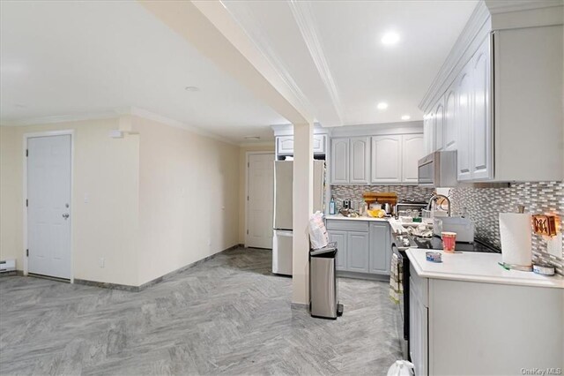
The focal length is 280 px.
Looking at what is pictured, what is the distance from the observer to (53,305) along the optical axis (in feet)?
10.7

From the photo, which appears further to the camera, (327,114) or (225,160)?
(225,160)

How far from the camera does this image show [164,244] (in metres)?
4.15

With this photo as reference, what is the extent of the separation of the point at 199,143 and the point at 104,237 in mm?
2104

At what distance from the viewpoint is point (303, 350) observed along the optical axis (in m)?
2.39

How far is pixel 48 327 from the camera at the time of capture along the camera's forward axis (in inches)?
109

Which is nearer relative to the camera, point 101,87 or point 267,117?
point 101,87

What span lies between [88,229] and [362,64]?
404cm

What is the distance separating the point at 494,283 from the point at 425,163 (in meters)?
1.39

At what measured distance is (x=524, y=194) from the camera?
1.79 m

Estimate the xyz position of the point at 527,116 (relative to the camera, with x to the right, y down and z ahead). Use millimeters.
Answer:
(1276, -374, 1455)

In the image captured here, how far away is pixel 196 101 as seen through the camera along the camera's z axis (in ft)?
10.9

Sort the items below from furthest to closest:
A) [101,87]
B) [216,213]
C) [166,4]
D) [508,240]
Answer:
1. [216,213]
2. [101,87]
3. [508,240]
4. [166,4]

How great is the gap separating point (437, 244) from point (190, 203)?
378 cm

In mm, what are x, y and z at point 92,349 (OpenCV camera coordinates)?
(-1624, 1382, 2404)

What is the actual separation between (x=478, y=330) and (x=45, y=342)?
11.1ft

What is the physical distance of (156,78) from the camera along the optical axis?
2.62 meters

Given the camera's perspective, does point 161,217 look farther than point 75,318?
Yes

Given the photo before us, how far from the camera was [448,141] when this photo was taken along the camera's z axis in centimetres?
231

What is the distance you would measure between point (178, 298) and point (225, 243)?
243 centimetres

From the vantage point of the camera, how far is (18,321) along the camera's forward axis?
2.89 meters

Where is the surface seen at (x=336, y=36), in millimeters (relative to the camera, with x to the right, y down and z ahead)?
(362, -1011, 1871)

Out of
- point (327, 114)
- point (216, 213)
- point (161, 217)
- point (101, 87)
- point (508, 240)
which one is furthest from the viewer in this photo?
point (216, 213)
